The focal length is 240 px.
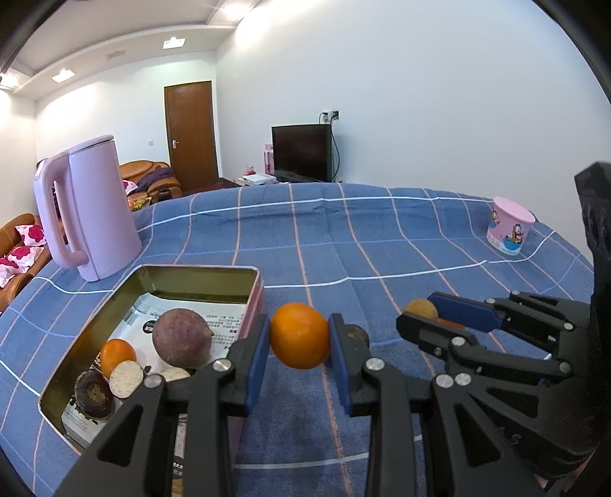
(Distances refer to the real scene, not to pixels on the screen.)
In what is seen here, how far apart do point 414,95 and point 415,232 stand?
3.627 ft

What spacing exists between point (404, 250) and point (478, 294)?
0.429 ft

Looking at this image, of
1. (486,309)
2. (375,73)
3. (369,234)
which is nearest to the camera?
(486,309)

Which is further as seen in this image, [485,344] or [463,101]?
[463,101]

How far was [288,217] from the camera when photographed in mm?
371

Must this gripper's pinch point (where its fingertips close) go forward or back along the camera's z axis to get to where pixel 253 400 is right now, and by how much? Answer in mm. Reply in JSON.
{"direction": "back", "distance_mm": 61}

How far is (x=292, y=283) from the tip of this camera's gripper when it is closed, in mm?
135

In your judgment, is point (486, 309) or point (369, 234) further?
point (369, 234)

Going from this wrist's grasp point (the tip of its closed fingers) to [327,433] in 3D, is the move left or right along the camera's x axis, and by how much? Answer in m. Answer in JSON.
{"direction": "right", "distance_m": 0.019}

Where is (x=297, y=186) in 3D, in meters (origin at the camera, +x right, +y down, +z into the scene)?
(-0.003, -0.131, 0.395)

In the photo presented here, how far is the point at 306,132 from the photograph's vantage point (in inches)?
61.59

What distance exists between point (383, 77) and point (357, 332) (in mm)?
1508

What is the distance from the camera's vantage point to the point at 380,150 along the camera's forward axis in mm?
1281

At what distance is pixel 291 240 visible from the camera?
0.35 metres

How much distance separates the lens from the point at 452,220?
378 mm

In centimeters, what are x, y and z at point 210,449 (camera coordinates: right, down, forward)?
(-2.2, 4.8, 4.2)

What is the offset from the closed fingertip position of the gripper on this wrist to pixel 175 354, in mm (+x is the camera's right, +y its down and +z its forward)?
(-87, 31, 9)

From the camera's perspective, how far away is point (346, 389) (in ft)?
0.23

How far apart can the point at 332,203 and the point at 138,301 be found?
1.052 ft

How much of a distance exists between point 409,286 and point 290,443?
8.25 inches

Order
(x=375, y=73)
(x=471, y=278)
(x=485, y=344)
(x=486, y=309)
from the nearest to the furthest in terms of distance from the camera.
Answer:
(x=486, y=309)
(x=485, y=344)
(x=471, y=278)
(x=375, y=73)

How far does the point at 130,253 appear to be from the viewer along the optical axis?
31.7 cm

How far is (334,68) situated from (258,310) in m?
1.82

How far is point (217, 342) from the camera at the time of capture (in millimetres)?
190

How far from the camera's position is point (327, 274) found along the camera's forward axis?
0.28 m

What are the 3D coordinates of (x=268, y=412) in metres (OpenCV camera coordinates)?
(-0.021, 0.105, 0.138)

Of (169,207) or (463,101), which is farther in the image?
(463,101)
